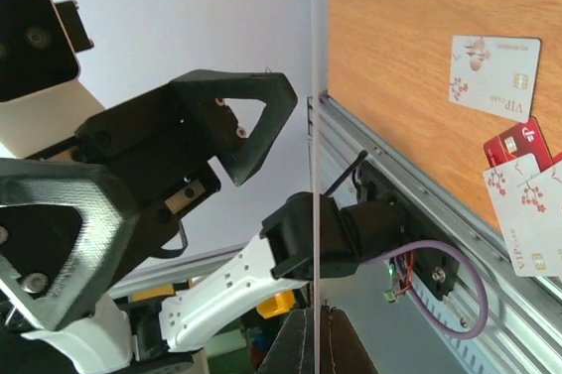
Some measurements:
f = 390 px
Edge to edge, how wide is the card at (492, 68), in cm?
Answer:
5 centimetres
